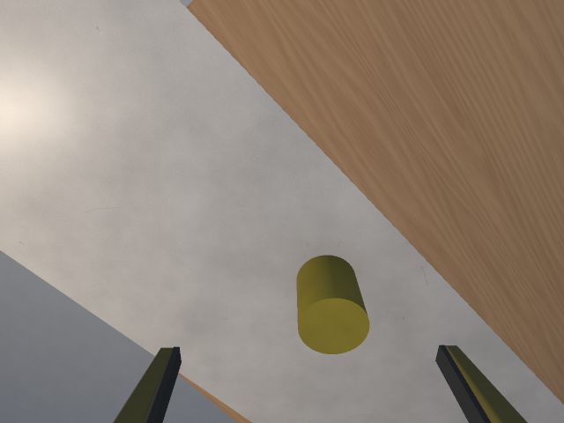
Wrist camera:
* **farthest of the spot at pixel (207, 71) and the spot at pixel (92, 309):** the spot at pixel (92, 309)
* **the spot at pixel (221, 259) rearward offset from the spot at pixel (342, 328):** 4.0 centimetres
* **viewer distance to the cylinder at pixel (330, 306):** 20.8 centimetres
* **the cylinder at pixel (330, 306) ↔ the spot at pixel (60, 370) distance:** 146.6 centimetres
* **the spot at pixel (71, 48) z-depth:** 20.1 centimetres
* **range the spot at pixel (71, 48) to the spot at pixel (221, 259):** 15.9 centimetres
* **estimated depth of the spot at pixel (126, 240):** 25.0 centimetres
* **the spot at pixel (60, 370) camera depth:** 128.4 centimetres
